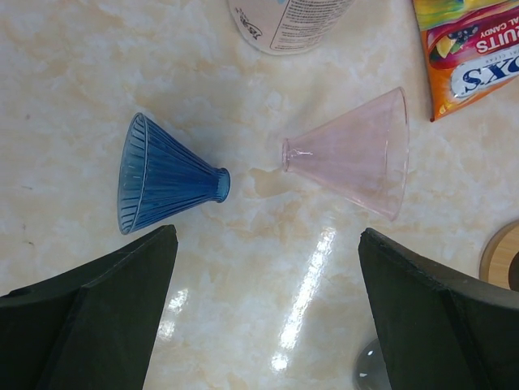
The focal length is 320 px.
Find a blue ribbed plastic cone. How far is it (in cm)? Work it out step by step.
Location: (163, 174)
Edge pixels: (130, 233), (186, 148)
Size in the image = sqrt((186 - 130)**2 + (233 - 148)**2) = 102 px
Actual size ~ 7.7 cm
Distance = focal length * actual size / size in the image = 320 * 7.7 / 102 = 24.2 cm
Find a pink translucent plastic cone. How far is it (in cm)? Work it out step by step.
Location: (357, 155)
Edge pixels: (334, 191), (378, 97)
Size in the image = sqrt((378 - 334)**2 + (191 - 97)**2) = 104 px
Actual size ~ 10.7 cm
Distance = focal length * actual size / size in the image = 320 * 10.7 / 104 = 32.9 cm
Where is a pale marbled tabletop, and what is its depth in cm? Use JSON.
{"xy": [82, 81], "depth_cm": 27.7}
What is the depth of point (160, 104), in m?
0.289
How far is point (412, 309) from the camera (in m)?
0.094
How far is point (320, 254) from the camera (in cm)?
32.2
